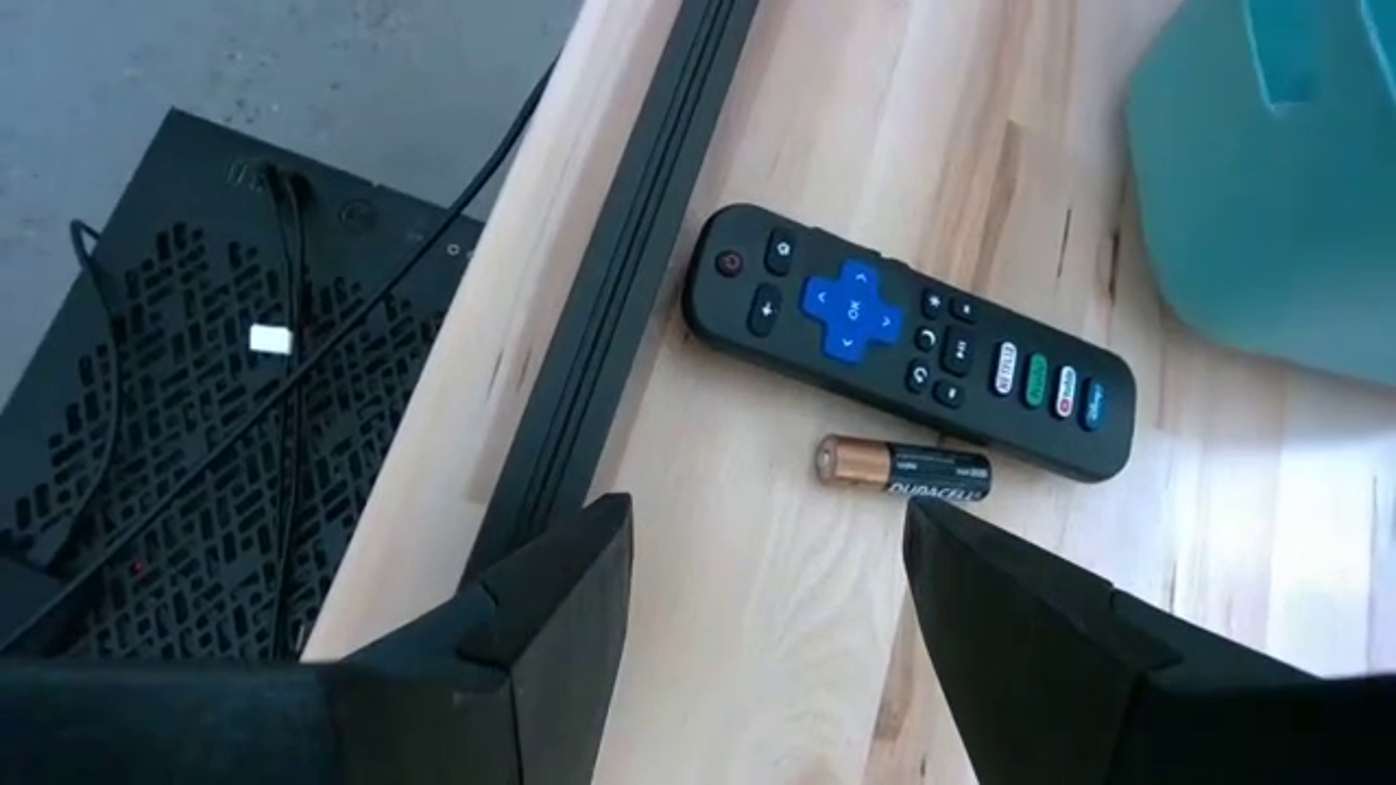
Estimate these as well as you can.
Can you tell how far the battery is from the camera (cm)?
18.9cm
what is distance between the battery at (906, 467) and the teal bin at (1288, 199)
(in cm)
11.7cm
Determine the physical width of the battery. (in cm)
1.4cm
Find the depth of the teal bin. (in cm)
17.7cm
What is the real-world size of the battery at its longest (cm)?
5.1cm
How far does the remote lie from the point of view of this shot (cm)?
18.9cm
